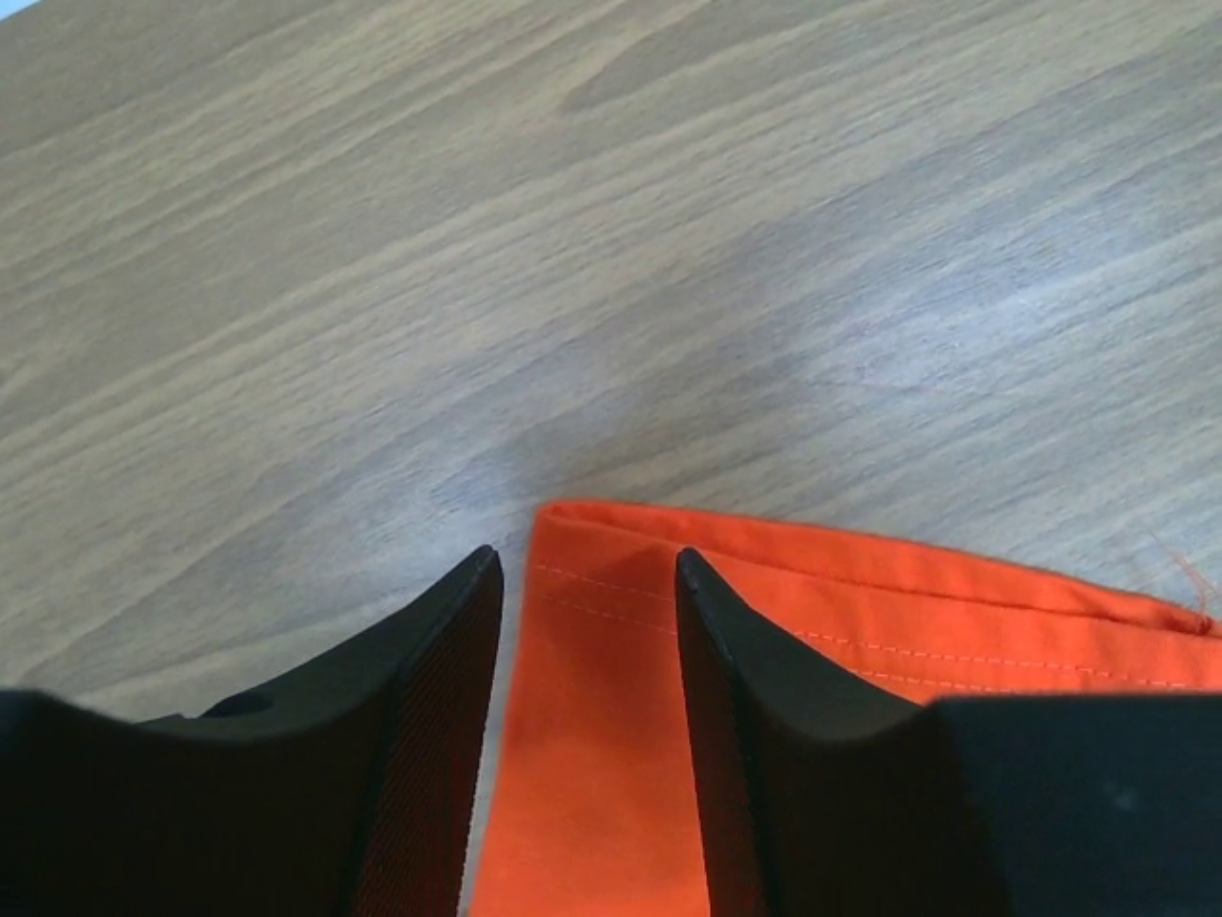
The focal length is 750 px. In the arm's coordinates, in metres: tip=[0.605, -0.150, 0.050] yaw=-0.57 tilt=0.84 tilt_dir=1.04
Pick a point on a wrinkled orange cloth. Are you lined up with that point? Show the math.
Wrinkled orange cloth: pixel (596, 826)
Going straight down, the gripper lands at: (592, 547)
Error right in the picture ≈ 0.000 m
Error up in the picture ≈ -0.065 m
Picture right, in the arm's axes = (cos(yaw), sin(yaw)) = (cos(-0.57), sin(-0.57)) = (0.842, -0.540)
Picture up, in the arm's axes = (-sin(yaw), cos(yaw)) = (0.540, 0.842)
Move = error right × picture right + error up × picture up = 0.000 × (0.842, -0.540) + (-0.065) × (0.540, 0.842) = (-0.035, -0.055) m
New position = tip + move = (0.605, -0.150) + (-0.035, -0.055) = (0.570, -0.205) m
Distance to move = √((-0.035)² + (-0.055)²) = 0.065 m
Lined up (within 0.02 m)? 0.065 ≥ 0.02, so no
